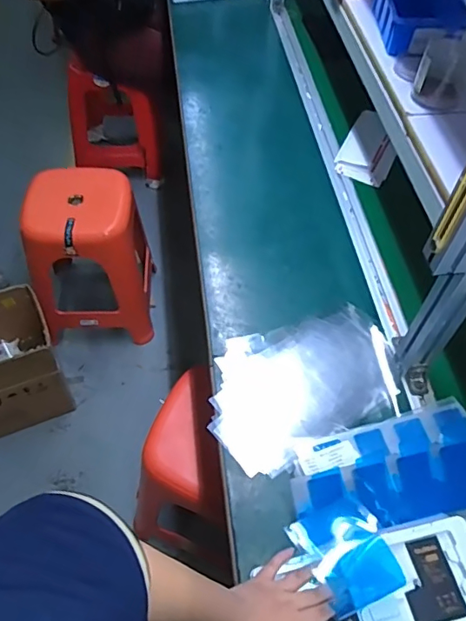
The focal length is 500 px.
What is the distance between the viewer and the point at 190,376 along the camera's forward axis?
42.57 inches

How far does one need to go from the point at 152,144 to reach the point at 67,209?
2.291 ft

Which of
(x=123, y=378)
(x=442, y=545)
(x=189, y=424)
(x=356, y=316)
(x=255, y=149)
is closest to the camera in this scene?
(x=442, y=545)

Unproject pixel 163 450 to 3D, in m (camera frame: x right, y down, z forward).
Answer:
(-0.140, 0.279, 0.980)

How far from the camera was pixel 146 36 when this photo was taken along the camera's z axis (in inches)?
64.92

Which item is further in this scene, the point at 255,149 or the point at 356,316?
the point at 255,149

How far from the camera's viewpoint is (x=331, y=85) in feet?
4.475

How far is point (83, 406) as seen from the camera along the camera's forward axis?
1.496 m

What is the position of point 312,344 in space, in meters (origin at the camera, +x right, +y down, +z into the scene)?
(0.131, 0.059, 0.838)

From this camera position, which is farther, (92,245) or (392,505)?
(92,245)

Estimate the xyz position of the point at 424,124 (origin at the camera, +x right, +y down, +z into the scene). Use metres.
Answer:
(0.297, -0.287, 0.817)

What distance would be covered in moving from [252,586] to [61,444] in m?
1.000

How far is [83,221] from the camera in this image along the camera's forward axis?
133.8 cm

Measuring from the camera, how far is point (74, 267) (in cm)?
176.2

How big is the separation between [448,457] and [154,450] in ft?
1.777

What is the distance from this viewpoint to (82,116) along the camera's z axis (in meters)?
1.838

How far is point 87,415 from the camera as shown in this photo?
1485mm

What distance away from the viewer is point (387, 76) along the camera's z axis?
889 millimetres

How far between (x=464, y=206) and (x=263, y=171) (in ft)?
3.940

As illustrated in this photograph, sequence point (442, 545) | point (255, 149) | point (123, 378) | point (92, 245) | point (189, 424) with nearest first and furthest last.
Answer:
point (442, 545) → point (189, 424) → point (92, 245) → point (123, 378) → point (255, 149)

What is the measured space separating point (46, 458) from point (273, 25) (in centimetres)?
139.1

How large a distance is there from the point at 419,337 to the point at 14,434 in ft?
3.726

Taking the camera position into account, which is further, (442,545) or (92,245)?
(92,245)
